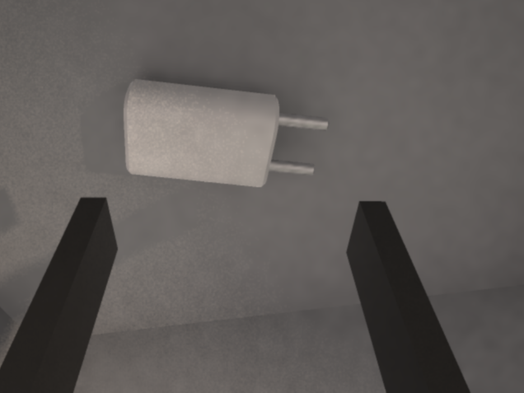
**If the jaws kept going straight ahead, would they pass within 3cm of the bin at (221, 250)?**
No

**What is the forward (approach-axis) distance from the jaw tips to the bin?**
4.7cm

**Is the arm lined up on the charger, give or take 3cm?**
Yes

